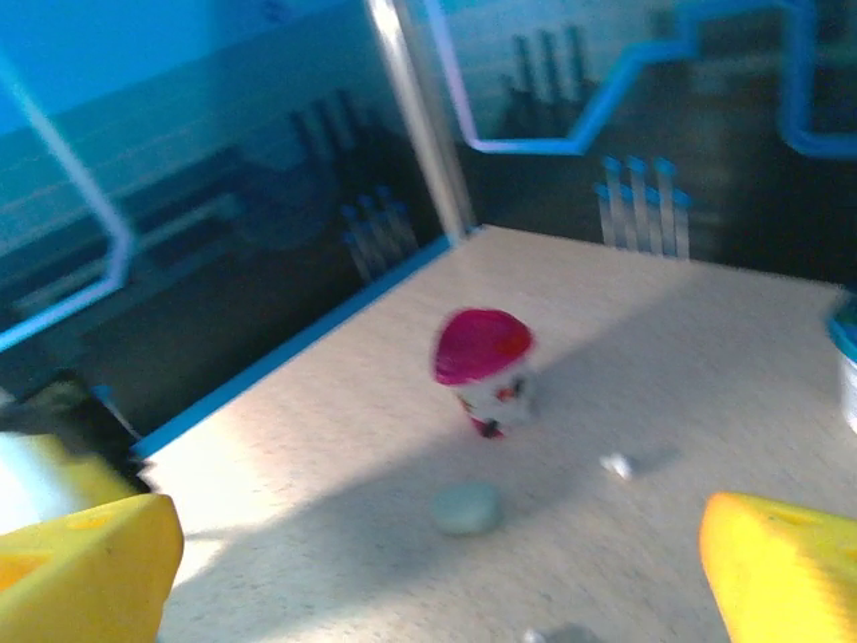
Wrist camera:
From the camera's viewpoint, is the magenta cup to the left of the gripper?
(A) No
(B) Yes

A

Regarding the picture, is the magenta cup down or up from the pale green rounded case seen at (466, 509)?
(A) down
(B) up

B

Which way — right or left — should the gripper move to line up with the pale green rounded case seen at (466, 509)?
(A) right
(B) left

A

